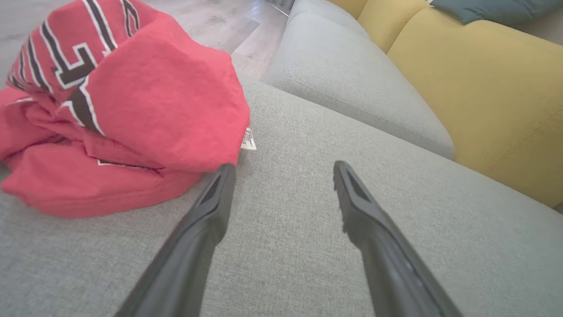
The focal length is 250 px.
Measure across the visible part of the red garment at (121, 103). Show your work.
True size ≈ 16.9 cm
Edge pixels: (49, 213), (176, 21)
Size in the image = √((176 − 49)² + (213 − 21)²) = 230 px
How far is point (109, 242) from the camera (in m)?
0.161
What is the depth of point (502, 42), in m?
0.751
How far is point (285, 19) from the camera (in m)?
2.783
